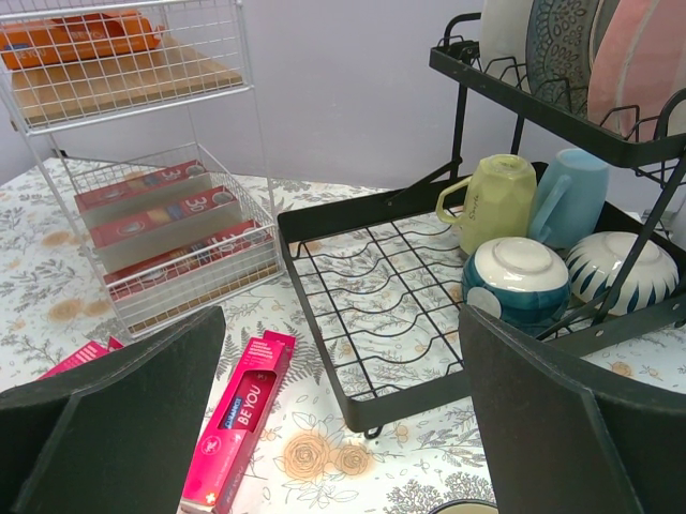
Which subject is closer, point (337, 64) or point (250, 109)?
point (337, 64)

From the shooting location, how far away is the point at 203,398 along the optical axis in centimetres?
12.7

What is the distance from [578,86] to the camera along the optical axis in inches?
12.82

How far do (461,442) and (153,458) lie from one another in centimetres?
33.3

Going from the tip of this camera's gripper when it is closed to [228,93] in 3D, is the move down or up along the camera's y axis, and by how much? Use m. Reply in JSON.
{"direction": "up", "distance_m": 0.173}

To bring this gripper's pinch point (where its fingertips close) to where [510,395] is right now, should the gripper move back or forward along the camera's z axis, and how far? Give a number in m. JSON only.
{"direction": "back", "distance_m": 0.047}

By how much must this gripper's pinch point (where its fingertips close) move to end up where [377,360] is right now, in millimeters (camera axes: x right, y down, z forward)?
(37, 83, 290)

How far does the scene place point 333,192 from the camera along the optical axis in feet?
2.351

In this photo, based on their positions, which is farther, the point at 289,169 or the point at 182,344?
the point at 289,169

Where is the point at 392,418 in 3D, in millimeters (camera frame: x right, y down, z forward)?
(42, 134, 359)

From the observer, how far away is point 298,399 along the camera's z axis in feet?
1.348

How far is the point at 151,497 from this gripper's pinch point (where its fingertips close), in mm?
77

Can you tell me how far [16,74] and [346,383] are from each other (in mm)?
471

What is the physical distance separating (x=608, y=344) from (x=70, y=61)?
64.4 cm

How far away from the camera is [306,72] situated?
25.83 inches

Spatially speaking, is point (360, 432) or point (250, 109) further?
point (250, 109)

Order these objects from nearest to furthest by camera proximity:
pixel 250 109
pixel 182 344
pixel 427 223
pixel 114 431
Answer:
1. pixel 114 431
2. pixel 182 344
3. pixel 427 223
4. pixel 250 109

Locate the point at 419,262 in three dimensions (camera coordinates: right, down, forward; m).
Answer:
(0.100, 0.001, 0.552)

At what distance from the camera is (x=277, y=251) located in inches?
21.34

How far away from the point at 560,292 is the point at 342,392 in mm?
235

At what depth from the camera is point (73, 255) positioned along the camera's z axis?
607 mm

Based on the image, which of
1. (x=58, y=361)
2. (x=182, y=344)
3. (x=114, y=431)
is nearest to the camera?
(x=114, y=431)

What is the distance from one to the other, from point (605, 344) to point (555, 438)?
398 millimetres

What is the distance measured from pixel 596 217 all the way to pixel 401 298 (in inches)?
10.33

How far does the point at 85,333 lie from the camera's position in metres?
0.488

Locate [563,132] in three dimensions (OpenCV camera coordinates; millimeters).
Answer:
(161, -95, 306)

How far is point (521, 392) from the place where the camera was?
0.315 ft
